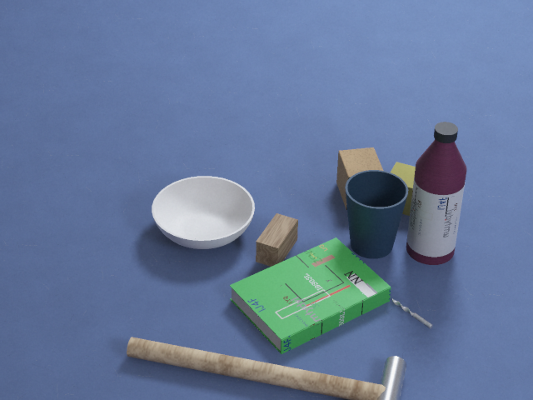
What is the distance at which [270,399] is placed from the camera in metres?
1.366

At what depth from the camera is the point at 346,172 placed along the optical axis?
64.06 inches

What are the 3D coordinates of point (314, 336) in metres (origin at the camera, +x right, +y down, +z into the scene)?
(0.061, 0.174, 1.445)

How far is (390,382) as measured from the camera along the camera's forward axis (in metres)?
1.354

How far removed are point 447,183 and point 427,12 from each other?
72.3 cm

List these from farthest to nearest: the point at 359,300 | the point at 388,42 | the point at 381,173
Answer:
the point at 388,42 → the point at 381,173 → the point at 359,300

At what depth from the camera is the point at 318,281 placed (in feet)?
4.899

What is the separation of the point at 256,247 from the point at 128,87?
0.489 m

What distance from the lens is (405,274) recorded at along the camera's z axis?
5.063 ft

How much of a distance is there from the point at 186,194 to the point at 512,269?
0.473m

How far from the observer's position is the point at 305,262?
152.1cm

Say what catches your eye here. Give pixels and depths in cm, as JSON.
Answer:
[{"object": "bottle", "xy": [436, 198], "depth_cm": 148.7}, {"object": "book", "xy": [309, 294], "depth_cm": 147.3}]

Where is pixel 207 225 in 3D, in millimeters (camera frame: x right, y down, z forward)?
(-84, 36, 1614)

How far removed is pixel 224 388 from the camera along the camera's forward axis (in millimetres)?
1378

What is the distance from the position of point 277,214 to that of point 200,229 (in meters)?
0.114

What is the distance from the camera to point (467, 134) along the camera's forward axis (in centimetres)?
180.4

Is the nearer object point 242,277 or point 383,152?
point 242,277

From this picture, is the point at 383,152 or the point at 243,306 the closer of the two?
the point at 243,306
